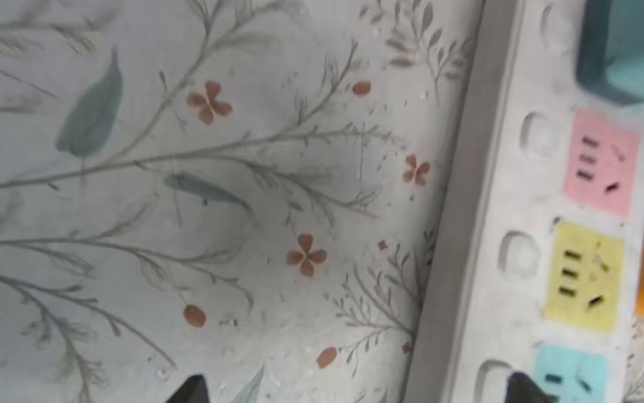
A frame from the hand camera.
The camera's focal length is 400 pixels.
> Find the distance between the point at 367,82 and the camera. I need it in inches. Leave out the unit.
6.3
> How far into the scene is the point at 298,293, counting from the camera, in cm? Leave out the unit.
15.4
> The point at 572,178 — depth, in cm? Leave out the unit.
14.6
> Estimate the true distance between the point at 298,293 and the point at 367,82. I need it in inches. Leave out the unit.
3.2
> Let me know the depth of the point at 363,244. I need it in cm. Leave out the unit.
15.9
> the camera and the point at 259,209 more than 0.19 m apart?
No.
